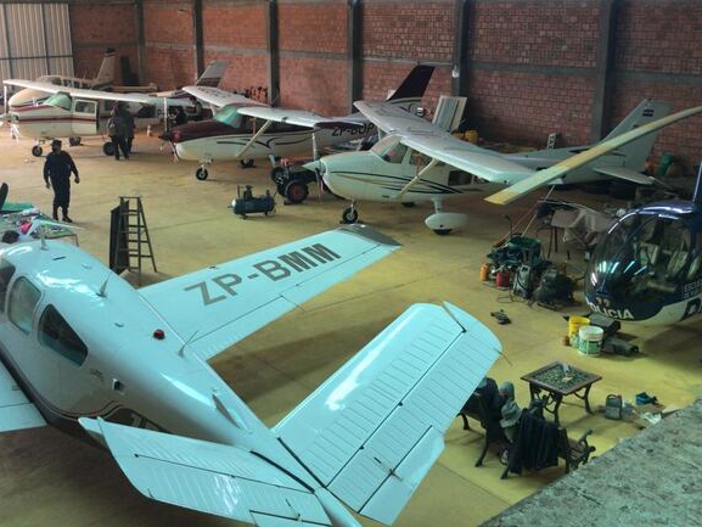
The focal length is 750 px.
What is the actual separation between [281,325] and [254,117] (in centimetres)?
1018

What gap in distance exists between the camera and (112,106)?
80.8 feet

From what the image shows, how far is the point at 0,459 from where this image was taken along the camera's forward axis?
7220 mm

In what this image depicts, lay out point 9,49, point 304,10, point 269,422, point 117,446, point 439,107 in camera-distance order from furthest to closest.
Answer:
point 9,49, point 304,10, point 439,107, point 269,422, point 117,446

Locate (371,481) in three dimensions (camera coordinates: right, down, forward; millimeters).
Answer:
(128, 1362, 4730)

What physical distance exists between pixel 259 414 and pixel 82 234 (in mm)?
8138

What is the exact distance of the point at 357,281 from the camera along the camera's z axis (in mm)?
12269

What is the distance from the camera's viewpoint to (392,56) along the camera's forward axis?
75.0 ft

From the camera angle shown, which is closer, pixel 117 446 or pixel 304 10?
pixel 117 446

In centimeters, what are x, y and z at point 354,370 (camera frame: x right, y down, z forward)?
(3, 79, 557)

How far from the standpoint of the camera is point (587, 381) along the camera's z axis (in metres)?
7.92

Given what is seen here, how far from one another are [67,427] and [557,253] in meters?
9.78

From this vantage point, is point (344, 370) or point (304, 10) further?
point (304, 10)

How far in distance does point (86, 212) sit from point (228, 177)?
4813 millimetres

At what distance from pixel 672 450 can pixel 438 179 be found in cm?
1271

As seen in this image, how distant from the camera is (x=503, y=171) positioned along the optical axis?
11.9 m

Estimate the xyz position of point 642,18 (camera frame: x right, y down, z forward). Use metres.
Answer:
(6.56, -5.51, 17.32)

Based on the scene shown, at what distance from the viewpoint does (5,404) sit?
659 cm

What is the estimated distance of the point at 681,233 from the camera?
373 inches

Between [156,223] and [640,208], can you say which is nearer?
[640,208]

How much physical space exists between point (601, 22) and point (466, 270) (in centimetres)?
845

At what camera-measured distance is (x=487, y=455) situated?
24.2 ft

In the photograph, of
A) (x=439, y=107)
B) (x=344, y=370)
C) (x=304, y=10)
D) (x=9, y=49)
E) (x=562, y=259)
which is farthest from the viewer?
(x=9, y=49)
